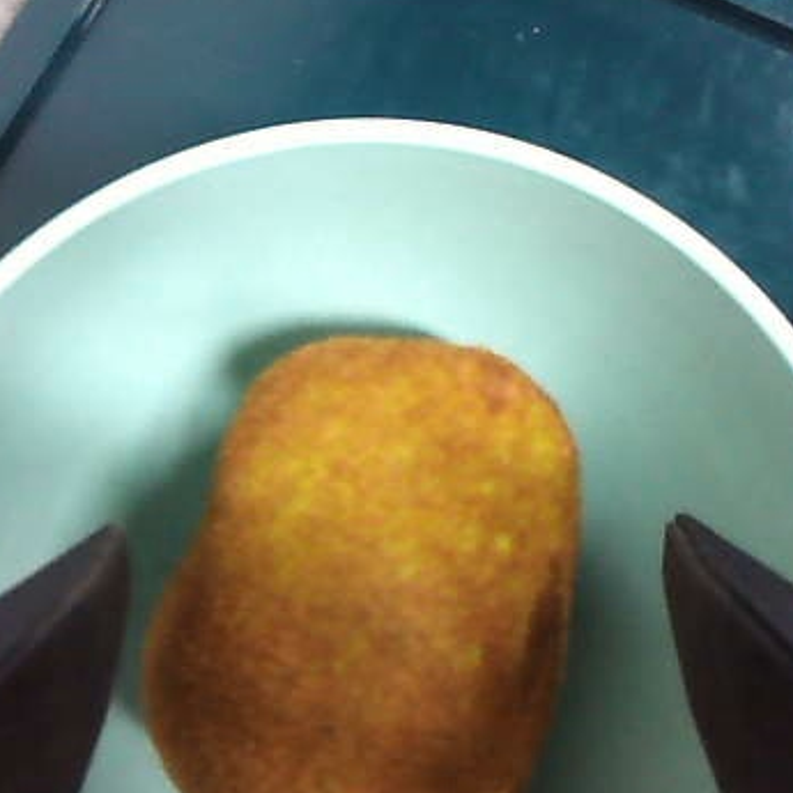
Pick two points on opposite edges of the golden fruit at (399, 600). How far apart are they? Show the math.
Physical span ~ 5.2 cm
Opposite edges: (176, 569), (567, 625)
Span in the image = sqrt((567 - 176)**2 + (625 - 569)**2) = 395 px
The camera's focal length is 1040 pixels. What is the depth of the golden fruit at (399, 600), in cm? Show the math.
Distance = focal length * physical span / span in the image = 1040 * 5.2 / 395 = 13.7 cm
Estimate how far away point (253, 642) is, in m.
0.126
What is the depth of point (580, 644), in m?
0.163
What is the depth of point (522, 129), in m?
0.201
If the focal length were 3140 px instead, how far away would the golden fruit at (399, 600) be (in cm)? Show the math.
Distance = focal length * physical span / span in the image = 3140 * 5.2 / 395 = 41.3 cm
